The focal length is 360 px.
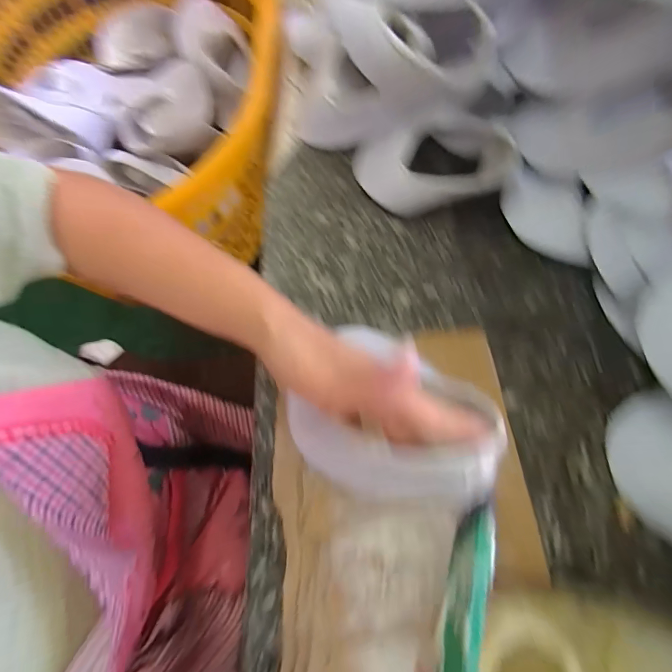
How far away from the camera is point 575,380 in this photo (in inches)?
13.07

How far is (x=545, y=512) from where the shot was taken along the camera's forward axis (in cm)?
30.1

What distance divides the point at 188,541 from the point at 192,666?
0.353 ft

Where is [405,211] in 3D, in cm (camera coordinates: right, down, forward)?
(7.6, -13.6, 38.5)

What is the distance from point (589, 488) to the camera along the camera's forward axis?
0.31 meters

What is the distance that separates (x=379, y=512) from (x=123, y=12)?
91.8 cm

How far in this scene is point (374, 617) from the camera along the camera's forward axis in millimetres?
269

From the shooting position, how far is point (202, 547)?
380 mm

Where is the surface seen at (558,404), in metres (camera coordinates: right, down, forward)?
(0.203, 0.061, 0.326)

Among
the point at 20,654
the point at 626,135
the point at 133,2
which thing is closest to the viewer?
the point at 20,654

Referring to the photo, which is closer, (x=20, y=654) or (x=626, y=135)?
(x=20, y=654)

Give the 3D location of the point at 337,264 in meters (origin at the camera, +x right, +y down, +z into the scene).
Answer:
(0.002, -0.075, 0.372)

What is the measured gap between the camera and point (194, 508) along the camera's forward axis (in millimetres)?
392

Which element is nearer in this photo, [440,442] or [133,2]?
[440,442]

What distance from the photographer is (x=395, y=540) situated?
28.4 cm

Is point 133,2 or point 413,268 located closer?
point 413,268

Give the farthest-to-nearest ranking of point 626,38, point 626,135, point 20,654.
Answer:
1. point 626,135
2. point 626,38
3. point 20,654

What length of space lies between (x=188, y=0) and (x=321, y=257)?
2.000ft

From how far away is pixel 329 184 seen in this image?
405 mm

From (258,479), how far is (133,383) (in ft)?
0.62

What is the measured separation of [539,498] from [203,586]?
0.32 m

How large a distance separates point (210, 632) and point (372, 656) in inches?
7.45

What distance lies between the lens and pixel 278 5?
502 millimetres
